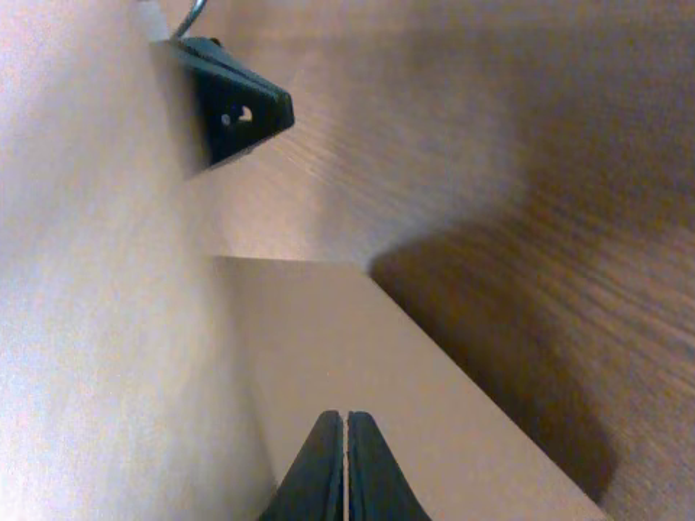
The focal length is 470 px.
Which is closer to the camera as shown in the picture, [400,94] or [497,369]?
[497,369]

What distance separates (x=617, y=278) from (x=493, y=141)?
3.34 inches

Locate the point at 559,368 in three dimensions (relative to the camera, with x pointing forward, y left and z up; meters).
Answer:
(0.181, -0.082, -0.042)

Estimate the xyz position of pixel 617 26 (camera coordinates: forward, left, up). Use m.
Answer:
(0.167, -0.097, 0.084)

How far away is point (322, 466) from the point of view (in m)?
0.069

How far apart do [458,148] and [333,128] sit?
0.138 meters

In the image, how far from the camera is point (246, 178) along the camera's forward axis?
0.515m

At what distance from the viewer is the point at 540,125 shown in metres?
0.193

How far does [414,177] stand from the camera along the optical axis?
264 mm

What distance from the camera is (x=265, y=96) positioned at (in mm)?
200

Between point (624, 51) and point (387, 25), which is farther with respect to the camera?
point (387, 25)

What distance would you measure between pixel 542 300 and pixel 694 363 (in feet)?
0.185

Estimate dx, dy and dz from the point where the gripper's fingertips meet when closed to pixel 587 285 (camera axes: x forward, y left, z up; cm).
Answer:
(7.8, -8.9, 2.5)

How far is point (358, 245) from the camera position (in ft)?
1.022

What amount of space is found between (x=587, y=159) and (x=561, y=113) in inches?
0.93

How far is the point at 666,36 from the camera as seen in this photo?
15.3 centimetres

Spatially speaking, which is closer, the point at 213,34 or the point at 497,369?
the point at 497,369

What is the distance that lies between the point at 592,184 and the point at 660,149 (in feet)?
0.081

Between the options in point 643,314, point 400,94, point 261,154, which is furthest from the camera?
point 261,154

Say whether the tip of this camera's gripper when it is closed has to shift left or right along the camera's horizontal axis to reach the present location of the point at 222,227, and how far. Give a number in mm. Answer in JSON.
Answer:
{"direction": "left", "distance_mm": 157}

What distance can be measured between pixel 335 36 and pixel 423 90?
13.0cm

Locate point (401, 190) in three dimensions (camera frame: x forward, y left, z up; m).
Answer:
(0.273, -0.032, 0.041)

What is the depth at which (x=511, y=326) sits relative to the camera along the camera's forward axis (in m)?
0.202

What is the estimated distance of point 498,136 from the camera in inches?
8.34

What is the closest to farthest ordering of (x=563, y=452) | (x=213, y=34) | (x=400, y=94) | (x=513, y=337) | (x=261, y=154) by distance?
1. (x=563, y=452)
2. (x=513, y=337)
3. (x=400, y=94)
4. (x=261, y=154)
5. (x=213, y=34)

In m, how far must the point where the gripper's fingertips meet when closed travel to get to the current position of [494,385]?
0.132

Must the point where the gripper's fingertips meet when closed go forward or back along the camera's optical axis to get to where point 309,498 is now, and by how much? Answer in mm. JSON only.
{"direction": "back", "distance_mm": 34}
